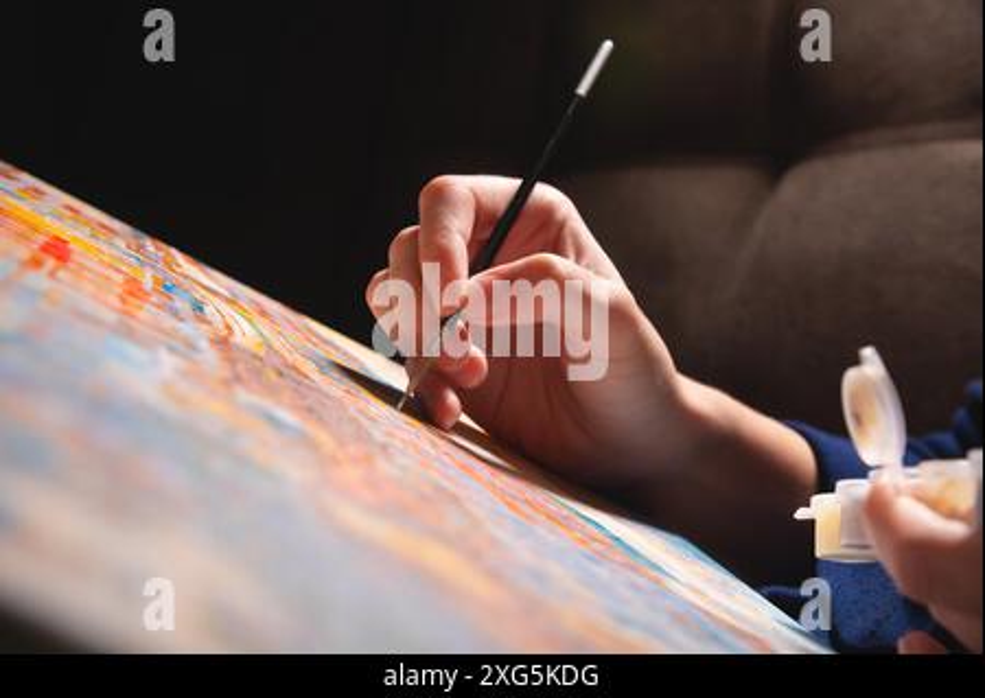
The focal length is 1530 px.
the paintbrush depth: 55.2 centimetres
farther from camera (the white plastic lid near (874,412) vs the point at (86,554)): the white plastic lid near (874,412)
depth excess of the point at (721,307) over the point at (699,447): 16.0 centimetres
the point at (666,384) observed depth: 55.7 centimetres
